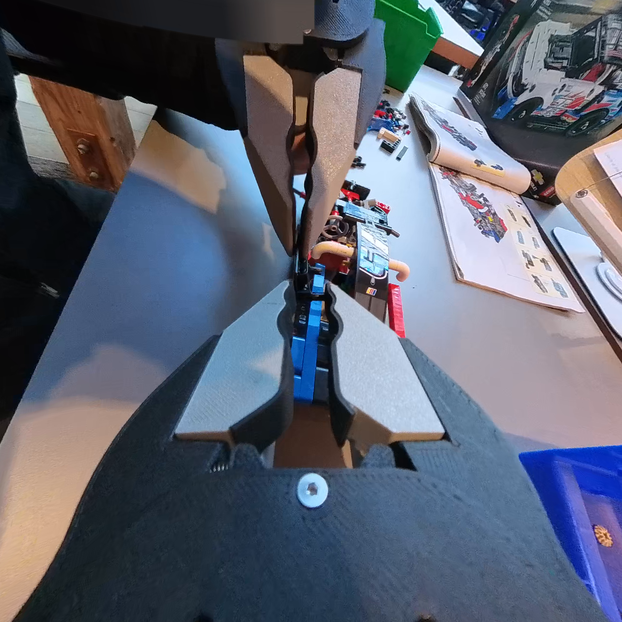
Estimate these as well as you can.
[request] Please tell me the depth of the point at column 507, row 61 as seen from the camera. Use a full sentence.
[reply] Measured from the camera, the point at column 507, row 61 is 590 mm away.
[request] Please identify which of the point at column 74, row 65 and the point at column 563, row 198 is nearest the camera. Use a full sentence.
[reply] Looking at the point at column 74, row 65 and the point at column 563, row 198, the camera sits closer to the point at column 74, row 65.
[request] Compute the depth of the point at column 388, row 387 in camera coordinates. Use a full sentence.
[reply] Seen from the camera, the point at column 388, row 387 lies at a depth of 76 mm.
[request] Depth of the point at column 113, row 96 from the viewer? Use a full sentence.
[reply] Looking through the camera, the point at column 113, row 96 is about 302 mm away.
[request] Can you tell me whether the point at column 371, row 105 or the point at column 620, row 65 is closer to the camera? Use a full sentence.
[reply] From the camera's viewpoint, the closer of the point at column 371, row 105 and the point at column 620, row 65 is the point at column 371, row 105.
